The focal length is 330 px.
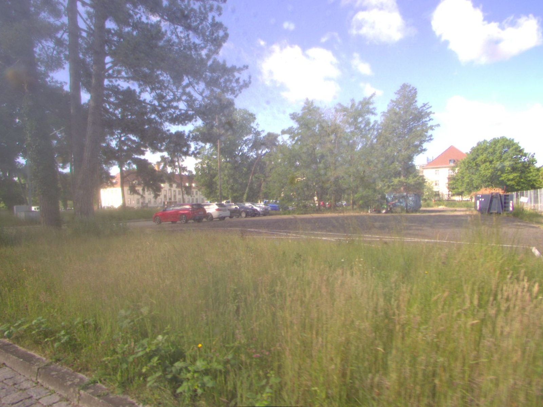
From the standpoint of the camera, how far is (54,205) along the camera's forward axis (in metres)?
13.7

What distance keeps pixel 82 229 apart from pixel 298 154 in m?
23.8

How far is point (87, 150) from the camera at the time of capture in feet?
46.1

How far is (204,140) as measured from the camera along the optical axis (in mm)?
19067

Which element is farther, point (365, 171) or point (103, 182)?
point (103, 182)

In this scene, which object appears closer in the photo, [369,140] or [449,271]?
[449,271]

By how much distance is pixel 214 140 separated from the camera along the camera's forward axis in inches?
754

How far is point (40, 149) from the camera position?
13470 mm

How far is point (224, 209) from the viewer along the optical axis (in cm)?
2657

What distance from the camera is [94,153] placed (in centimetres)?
1413

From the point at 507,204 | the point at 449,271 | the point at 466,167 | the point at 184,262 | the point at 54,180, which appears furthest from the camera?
the point at 466,167

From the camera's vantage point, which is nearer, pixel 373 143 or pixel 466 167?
pixel 373 143

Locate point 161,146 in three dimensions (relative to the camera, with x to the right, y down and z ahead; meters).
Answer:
(-6.96, -3.48, 20.97)

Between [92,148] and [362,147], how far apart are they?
20.7 m

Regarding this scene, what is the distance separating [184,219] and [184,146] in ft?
22.4

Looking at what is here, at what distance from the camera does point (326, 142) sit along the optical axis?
35.0 meters

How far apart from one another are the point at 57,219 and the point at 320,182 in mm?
23462

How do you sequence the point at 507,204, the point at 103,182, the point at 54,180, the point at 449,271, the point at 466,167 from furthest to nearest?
1. the point at 103,182
2. the point at 466,167
3. the point at 507,204
4. the point at 54,180
5. the point at 449,271

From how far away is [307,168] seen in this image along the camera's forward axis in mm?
30150

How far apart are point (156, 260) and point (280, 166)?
28999mm

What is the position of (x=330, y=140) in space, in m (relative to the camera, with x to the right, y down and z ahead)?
(5.36, -5.55, 30.62)

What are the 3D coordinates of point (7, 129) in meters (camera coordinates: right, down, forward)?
(-27.42, -7.38, 34.40)

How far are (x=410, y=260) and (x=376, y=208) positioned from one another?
27.2 metres
